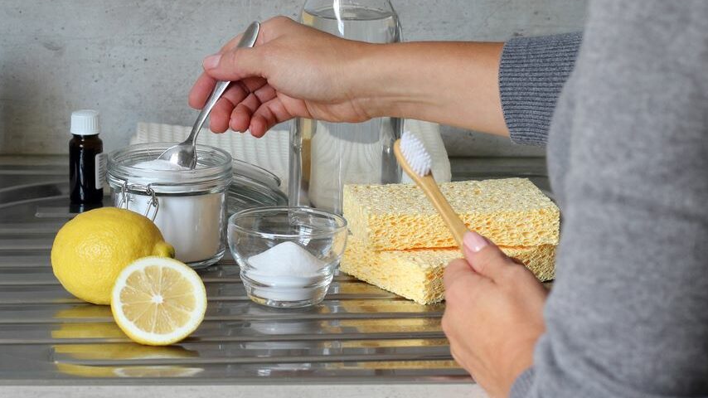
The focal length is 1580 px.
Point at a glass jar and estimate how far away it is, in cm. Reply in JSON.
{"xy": [177, 197], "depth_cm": 122.9}
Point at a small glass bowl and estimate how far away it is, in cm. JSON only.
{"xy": [288, 260], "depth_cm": 116.3}
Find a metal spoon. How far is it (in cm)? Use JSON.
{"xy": [187, 145], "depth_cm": 127.1}
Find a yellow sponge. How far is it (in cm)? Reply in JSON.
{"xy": [467, 200], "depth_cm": 124.7}
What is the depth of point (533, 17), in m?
1.540
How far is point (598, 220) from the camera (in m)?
0.796
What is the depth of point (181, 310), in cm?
110.0
